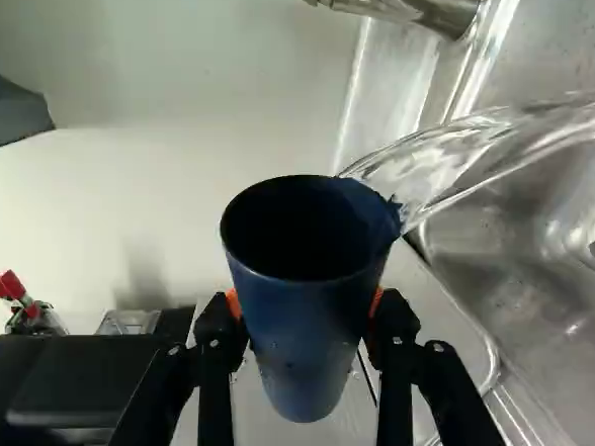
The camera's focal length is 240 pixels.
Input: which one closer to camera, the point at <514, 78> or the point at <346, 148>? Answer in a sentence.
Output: Of the two, the point at <514, 78> and the point at <346, 148>, the one nearest the camera is the point at <514, 78>.
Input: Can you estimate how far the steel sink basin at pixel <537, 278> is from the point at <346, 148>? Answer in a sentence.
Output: The actual distance between the point at <346, 148> and the steel sink basin at pixel <537, 278> is close to 30.5 centimeters.
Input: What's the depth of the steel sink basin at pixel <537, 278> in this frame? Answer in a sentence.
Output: In camera coordinates, the steel sink basin at pixel <537, 278> has a depth of 25.5 centimeters.
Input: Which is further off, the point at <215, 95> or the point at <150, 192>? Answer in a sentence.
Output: Of the point at <215, 95> and the point at <150, 192>, the one with the larger depth is the point at <150, 192>.
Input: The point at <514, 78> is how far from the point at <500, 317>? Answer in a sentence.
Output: The actual distance between the point at <500, 317> and the point at <514, 78> is close to 26.6 centimeters.
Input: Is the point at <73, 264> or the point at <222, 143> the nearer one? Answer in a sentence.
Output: Comparing the point at <73, 264> with the point at <222, 143>, the nearer to the camera is the point at <222, 143>.
